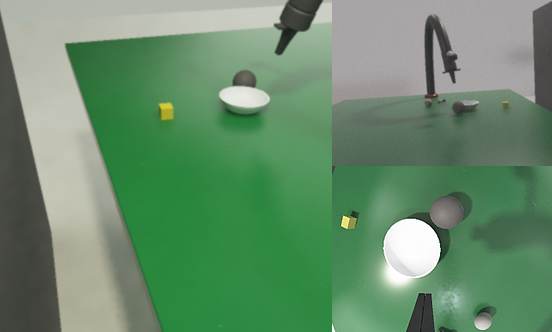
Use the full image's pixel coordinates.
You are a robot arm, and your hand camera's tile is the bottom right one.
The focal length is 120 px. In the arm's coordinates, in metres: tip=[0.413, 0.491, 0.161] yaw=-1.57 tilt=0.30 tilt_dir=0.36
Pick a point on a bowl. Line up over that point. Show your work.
Bowl: at (412, 248)
Going straight down, the gripper lands at: (437, 263)
Error right in the picture ≈ -0.051 m
Error up in the picture ≈ 0.028 m
Picture right, in the arm's axes = (cos(yaw), sin(yaw)) = (cos(-1.57), sin(-1.57)) = (0.001, -1.000)
Picture up, in the arm's axes = (-sin(yaw), cos(yaw)) = (1.000, 0.001)
Move = error right × picture right + error up × picture up = -0.051 × (0.001, -1.000) + 0.028 × (1.000, 0.001) = (0.028, 0.051) m
Goal = tip + move = (0.413, 0.491) + (0.028, 0.051) = (0.441, 0.542) m
Length of the move = √(0.028² + 0.051²) = 0.058 m
Lined up already (within 0.02 m)? 0.058 ≥ 0.02, so no
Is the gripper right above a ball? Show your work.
Ball: at (446, 212)
Going straight down, the gripper lands at: (437, 263)
Error right in the picture ≈ 0.017 m
Error up in the picture ≈ 0.094 m
Picture right, in the arm's axes = (cos(yaw), sin(yaw)) = (cos(-1.57), sin(-1.57)) = (0.001, -1.000)
Picture up, in the arm's axes = (-sin(yaw), cos(yaw)) = (1.000, 0.001)
Move = error right × picture right + error up × picture up = 0.017 × (0.001, -1.000) + 0.094 × (1.000, 0.001) = (0.094, -0.017) m
Goal = tip + move = (0.413, 0.491) + (0.094, -0.017) = (0.507, 0.474) m
Length of the move = √(0.094² + (-0.017)²) = 0.096 m
Lined up (within 0.02 m)? 0.096 ≥ 0.02, so no
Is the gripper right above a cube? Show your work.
Cube: at (348, 222)
Going straight down, the gripper lands at: (437, 263)
Error right in the picture ≈ -0.202 m
Error up in the picture ≈ 0.089 m
Picture right, in the arm's axes = (cos(yaw), sin(yaw)) = (cos(-1.57), sin(-1.57)) = (0.001, -1.000)
Picture up, in the arm's axes = (-sin(yaw), cos(yaw)) = (1.000, 0.001)
Move = error right × picture right + error up × picture up = -0.202 × (0.001, -1.000) + 0.089 × (1.000, 0.001) = (0.089, 0.202) m
Goal = tip + move = (0.413, 0.491) + (0.089, 0.202) = (0.502, 0.693) m
Length of the move = √(0.089² + 0.202²) = 0.221 m
Lined up (within 0.02 m)? 0.221 ≥ 0.02, so no
